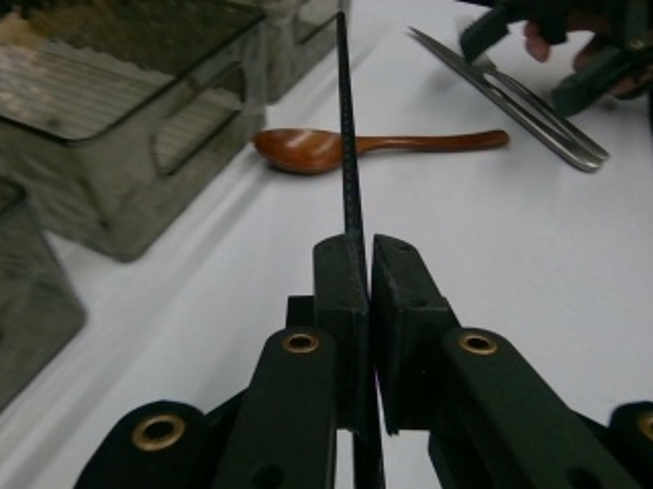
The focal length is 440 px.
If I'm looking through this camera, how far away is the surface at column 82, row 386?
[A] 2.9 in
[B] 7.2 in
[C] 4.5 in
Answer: [B]
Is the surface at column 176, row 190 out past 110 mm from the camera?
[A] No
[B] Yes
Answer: [B]
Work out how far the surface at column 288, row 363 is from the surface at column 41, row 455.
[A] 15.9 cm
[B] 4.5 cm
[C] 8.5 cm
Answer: [A]
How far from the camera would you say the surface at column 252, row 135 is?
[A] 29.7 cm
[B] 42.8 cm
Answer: [A]
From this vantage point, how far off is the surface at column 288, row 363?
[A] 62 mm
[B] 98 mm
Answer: [A]
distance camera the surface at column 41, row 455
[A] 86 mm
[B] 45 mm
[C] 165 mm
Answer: [C]
